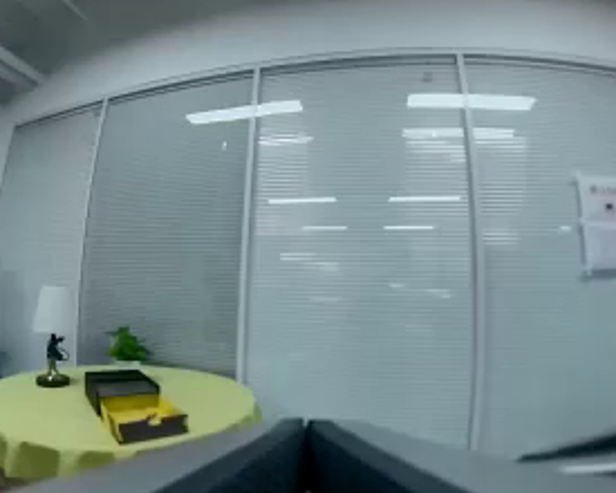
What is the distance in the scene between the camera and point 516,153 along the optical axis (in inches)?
58.12

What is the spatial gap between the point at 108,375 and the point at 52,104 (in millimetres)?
2234

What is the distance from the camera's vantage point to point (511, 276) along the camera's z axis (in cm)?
140.4

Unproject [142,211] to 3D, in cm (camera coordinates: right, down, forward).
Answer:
(-93.6, -20.0, 178.3)

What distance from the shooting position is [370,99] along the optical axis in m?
1.641

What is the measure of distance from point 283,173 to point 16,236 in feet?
6.608

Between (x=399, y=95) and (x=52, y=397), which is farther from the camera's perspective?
(x=399, y=95)

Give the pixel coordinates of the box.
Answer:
(135, 420)

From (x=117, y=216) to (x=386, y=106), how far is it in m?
1.612

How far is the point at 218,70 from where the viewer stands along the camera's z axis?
1.800 metres

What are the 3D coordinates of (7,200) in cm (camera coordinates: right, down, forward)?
(-228.1, -36.2, 203.9)

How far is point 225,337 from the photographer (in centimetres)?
159.6

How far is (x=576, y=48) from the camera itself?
4.880ft

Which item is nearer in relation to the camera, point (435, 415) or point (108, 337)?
point (435, 415)

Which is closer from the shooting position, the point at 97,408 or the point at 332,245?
the point at 97,408

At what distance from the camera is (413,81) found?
161.7 cm

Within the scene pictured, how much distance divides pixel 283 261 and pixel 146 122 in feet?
4.041

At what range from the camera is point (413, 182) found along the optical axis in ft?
5.062
